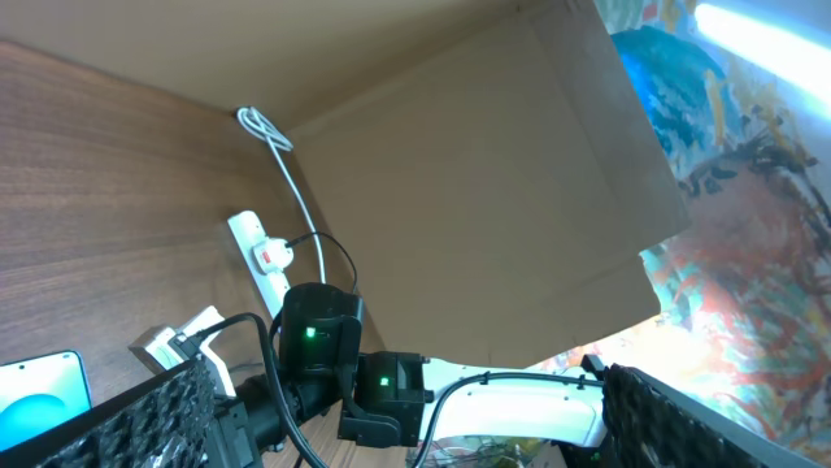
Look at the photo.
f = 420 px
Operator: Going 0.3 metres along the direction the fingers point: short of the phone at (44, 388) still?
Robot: no
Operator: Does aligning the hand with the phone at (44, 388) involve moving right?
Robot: no
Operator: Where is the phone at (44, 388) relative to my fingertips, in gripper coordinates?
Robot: 0.277 metres left, 0.167 metres down and 0.157 metres forward
